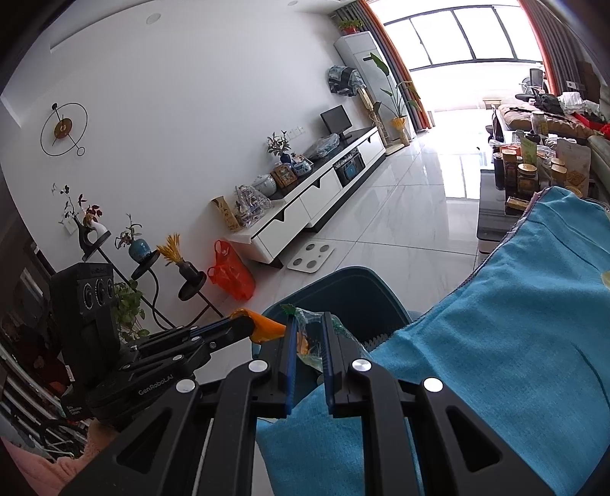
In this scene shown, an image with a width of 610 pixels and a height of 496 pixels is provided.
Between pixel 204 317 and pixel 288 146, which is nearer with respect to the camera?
pixel 204 317

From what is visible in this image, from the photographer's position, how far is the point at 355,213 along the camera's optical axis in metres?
1.839

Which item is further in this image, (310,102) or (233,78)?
(310,102)

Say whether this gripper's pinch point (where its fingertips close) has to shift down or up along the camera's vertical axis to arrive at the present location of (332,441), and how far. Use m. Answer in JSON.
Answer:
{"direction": "down", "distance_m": 0.085}

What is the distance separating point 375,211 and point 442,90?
343.7cm

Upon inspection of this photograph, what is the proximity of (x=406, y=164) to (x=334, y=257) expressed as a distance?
146.5 centimetres

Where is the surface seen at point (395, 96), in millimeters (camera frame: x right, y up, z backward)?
(1166, 2185, -2332)

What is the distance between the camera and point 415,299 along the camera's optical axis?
998 mm

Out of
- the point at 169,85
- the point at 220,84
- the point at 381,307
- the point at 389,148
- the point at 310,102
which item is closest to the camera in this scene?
the point at 381,307

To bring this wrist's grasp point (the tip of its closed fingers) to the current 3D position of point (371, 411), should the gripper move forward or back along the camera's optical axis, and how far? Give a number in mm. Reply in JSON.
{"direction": "back", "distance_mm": 74}

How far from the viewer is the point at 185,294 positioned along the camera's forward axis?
1.340 m

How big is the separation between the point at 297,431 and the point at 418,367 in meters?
0.101

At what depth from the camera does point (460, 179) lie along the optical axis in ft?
5.039

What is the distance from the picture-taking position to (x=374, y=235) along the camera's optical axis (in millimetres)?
1506

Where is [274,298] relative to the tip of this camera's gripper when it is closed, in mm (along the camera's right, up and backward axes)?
(-211, -189, -1376)

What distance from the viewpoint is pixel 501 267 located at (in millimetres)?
154

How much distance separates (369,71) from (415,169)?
1567 millimetres

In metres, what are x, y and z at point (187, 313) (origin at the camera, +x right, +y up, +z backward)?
(-0.890, -0.374, -1.568)

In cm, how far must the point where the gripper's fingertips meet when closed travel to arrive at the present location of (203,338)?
8.6

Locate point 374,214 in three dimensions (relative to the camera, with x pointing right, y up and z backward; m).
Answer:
(0.514, 0.366, -1.695)

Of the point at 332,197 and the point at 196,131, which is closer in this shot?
the point at 196,131

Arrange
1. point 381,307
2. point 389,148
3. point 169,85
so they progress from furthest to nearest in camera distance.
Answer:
1. point 389,148
2. point 169,85
3. point 381,307

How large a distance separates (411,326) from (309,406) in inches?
4.09

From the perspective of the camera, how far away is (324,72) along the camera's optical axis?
7.040ft

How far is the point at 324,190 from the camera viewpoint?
186.5 cm

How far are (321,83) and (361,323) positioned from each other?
2.836m

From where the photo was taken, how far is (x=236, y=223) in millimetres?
1654
